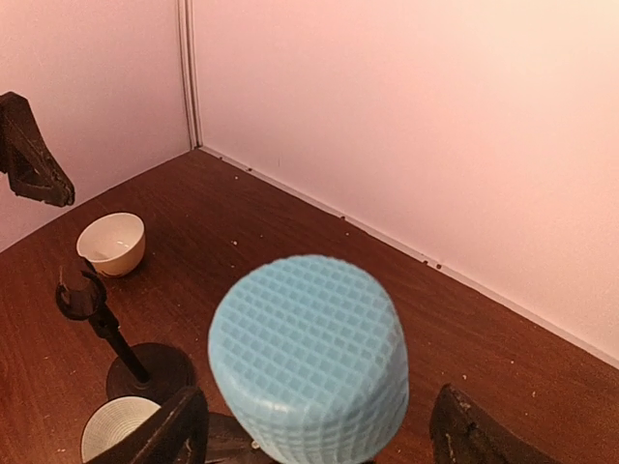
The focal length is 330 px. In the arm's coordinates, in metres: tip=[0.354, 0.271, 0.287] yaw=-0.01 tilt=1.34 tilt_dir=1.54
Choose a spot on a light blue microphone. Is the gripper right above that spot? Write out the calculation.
Light blue microphone: at (308, 358)
Where the gripper would land: (319, 405)
Gap right in the image ~ -0.006 m
Gap up in the image ~ -0.012 m (measured in the arm's xy plane; from this camera angle, the point appears above the landing spot)
Image right, in the arm's axes = (cos(yaw), sin(yaw)) = (cos(-0.01), sin(-0.01)) = (1.000, -0.010)
Image up, in the arm's axes = (-sin(yaw), cos(yaw)) = (0.010, 1.000)
Move = gap right * image right + gap up * image up = -0.006 * (1.000, -0.010) + (-0.012) * (0.010, 1.000) = (-0.006, -0.012) m
Goal = tip + move = (0.354, 0.271) + (-0.006, -0.012) = (0.348, 0.259) m
Distance to move = sqrt((-0.006)**2 + (-0.012)**2) = 0.013 m
Lined up (within 0.02 m)? 0.013 < 0.02, so yes
